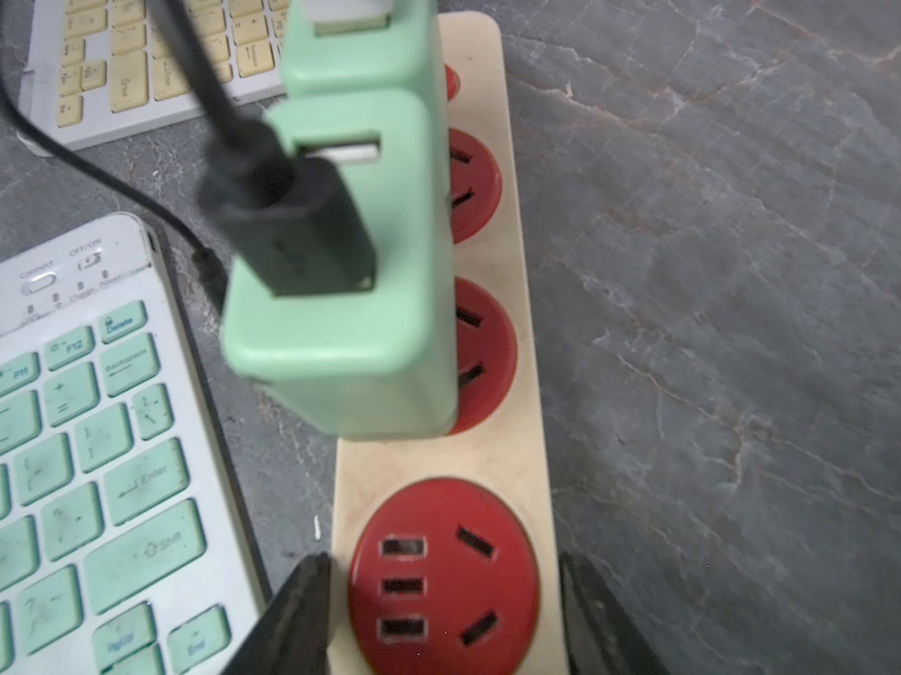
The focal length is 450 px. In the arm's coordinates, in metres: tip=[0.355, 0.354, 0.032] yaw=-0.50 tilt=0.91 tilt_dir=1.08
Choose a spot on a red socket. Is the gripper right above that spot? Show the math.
Red socket: pixel (445, 590)
Going straight down, the gripper lands at: (446, 578)
Offset right in the image ≈ 0.000 m
Offset up in the image ≈ -0.001 m
Image right, in the arm's axes = (cos(yaw), sin(yaw)) = (cos(-0.50), sin(-0.50)) = (0.878, -0.479)
Image up, in the arm's axes = (-sin(yaw), cos(yaw)) = (0.479, 0.878)
Move = offset right × image right + offset up × image up = 0.000 × (0.878, -0.479) + (-0.001) × (0.479, 0.878) = (0.000, -0.001) m
New position = tip + move = (0.355, 0.354) + (0.000, -0.001) = (0.355, 0.353) m
Length of the move = √(0.000² + (-0.001)²) = 0.001 m
Lined up (within 0.02 m)? 0.001 < 0.02, so yes
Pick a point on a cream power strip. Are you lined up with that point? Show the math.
Cream power strip: pixel (504, 467)
Going straight down, the gripper lands at: (446, 578)
Offset right in the image ≈ 0.012 m
Offset up in the image ≈ 0.020 m
Image right, in the arm's axes = (cos(yaw), sin(yaw)) = (cos(-0.50), sin(-0.50)) = (0.878, -0.479)
Image up, in the arm's axes = (-sin(yaw), cos(yaw)) = (0.479, 0.878)
Move = offset right × image right + offset up × image up = 0.012 × (0.878, -0.479) + 0.020 × (0.479, 0.878) = (0.020, 0.012) m
New position = tip + move = (0.355, 0.354) + (0.020, 0.012) = (0.375, 0.366) m
Length of the move = √(0.020² + 0.012²) = 0.023 m
Lined up (within 0.02 m)? 0.023 ≥ 0.02, so no
